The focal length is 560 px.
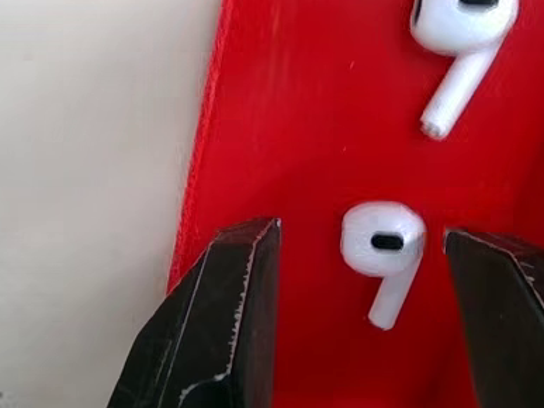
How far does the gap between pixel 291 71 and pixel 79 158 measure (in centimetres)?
4.5

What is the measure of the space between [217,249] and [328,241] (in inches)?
1.33

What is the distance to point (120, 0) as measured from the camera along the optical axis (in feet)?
0.34

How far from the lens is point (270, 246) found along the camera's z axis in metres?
0.10

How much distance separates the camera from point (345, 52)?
0.345 ft

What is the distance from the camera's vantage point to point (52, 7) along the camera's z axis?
104 millimetres

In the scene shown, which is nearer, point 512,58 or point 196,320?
point 196,320

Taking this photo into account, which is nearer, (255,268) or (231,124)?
(255,268)

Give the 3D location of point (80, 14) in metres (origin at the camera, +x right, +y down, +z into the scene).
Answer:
(-0.034, -0.034, 0.104)

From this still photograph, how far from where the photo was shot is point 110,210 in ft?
0.39

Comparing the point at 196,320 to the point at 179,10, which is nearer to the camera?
the point at 196,320

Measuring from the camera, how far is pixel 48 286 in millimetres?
125

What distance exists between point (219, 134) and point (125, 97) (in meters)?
0.02

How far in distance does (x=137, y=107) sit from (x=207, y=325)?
56 mm

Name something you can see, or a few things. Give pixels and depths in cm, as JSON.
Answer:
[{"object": "red tray", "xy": [307, 41], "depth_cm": 10.5}]

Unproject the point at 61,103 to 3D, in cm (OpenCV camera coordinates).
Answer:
(-4.0, -1.9, 11.0)

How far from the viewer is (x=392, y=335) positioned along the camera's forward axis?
12.4 cm

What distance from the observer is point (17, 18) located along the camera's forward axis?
0.344 feet
